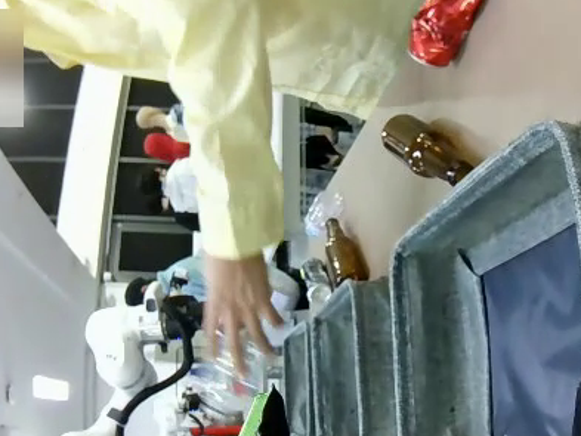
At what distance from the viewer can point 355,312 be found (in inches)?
22.50

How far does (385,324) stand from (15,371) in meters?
3.843

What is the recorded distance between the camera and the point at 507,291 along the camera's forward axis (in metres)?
0.430

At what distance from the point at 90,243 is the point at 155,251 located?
0.842m

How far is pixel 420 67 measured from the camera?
654 mm

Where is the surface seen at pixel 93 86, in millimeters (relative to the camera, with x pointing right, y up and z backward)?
(-1928, 1291, -4954)

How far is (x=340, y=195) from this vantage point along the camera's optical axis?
40.65 inches

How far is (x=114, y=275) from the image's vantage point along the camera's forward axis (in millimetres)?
5785

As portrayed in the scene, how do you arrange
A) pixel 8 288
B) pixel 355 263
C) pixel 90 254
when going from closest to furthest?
pixel 355 263, pixel 8 288, pixel 90 254

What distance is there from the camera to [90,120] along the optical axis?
4.999 m

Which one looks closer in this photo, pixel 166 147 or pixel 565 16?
pixel 565 16

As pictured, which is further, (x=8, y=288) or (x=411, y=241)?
(x=8, y=288)

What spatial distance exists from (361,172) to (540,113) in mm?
510

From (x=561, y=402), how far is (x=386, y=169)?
19.01 inches

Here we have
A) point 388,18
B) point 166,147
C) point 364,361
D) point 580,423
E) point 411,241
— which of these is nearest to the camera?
point 580,423

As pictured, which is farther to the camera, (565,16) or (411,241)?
(411,241)

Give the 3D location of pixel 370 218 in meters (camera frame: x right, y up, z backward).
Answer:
(0.125, 0.000, -0.838)

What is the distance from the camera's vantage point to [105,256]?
5533mm

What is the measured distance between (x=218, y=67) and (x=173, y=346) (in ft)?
2.164

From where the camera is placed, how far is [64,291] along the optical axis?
4.747 meters

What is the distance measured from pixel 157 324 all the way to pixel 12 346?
3231mm

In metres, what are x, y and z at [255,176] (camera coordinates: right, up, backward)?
(-0.038, 0.045, -0.578)

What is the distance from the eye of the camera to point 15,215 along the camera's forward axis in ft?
12.382
